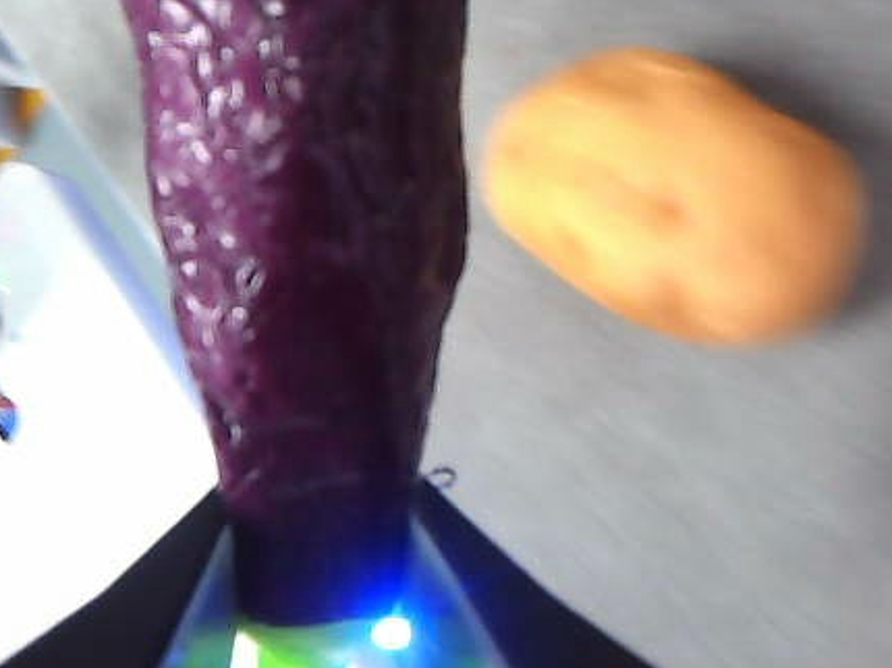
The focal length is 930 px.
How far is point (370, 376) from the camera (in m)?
0.103
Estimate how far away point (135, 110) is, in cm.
39.7
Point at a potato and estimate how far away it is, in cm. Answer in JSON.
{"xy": [708, 216], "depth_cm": 20.4}
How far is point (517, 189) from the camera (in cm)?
24.0
